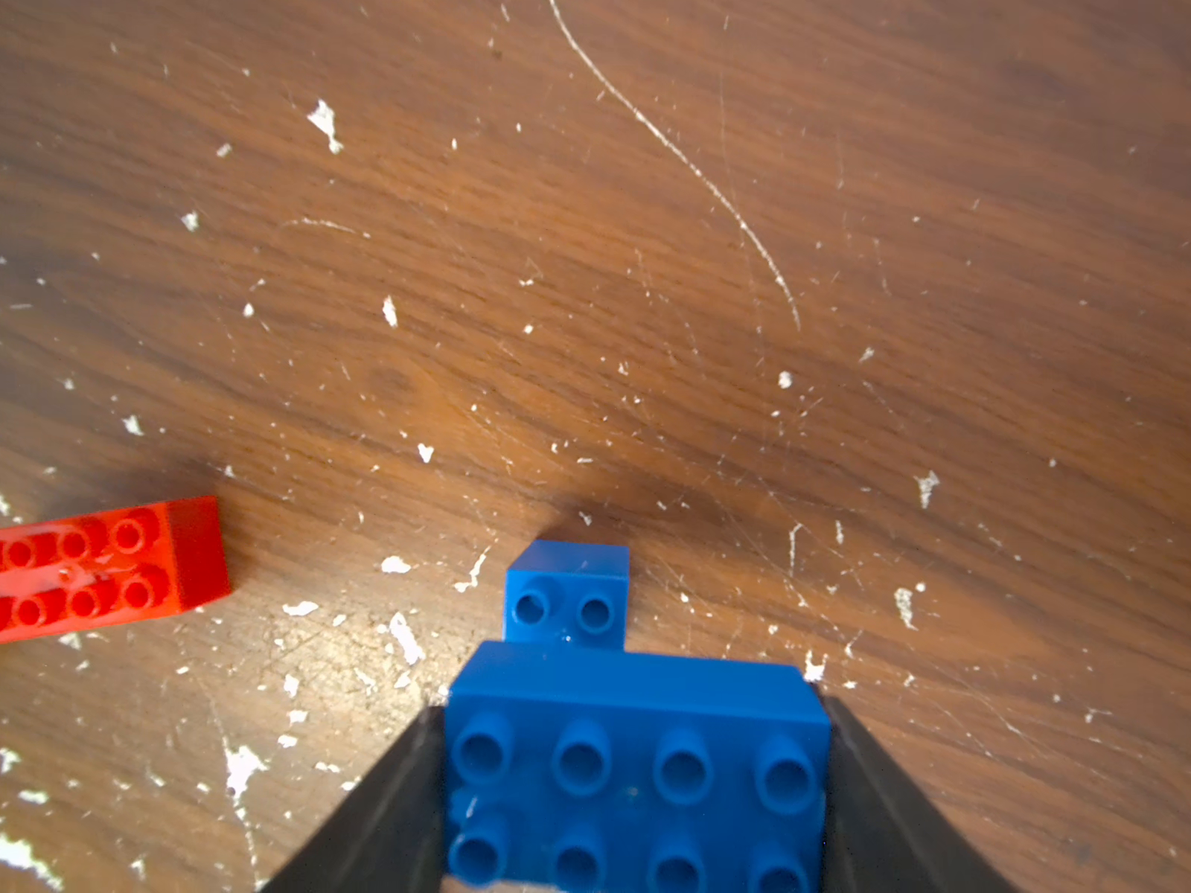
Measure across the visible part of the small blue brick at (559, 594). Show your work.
Physical size ≈ 3.1 cm
Edge pixels: (505, 590), (627, 599)
Size in pixels = √((627 − 505)² + (599 − 590)²) = 122 px
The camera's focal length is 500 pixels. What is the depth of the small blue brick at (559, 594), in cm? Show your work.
Distance = focal length × physical size ÷ size in pixels = 500 × 3.1 ÷ 122 = 12.7 cm
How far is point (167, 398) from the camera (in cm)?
16.8
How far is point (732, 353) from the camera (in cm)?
16.4
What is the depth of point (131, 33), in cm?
16.8
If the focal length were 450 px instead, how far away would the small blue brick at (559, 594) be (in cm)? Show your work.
Distance = focal length × physical size ÷ size in pixels = 450 × 3.1 ÷ 122 = 11.4 cm
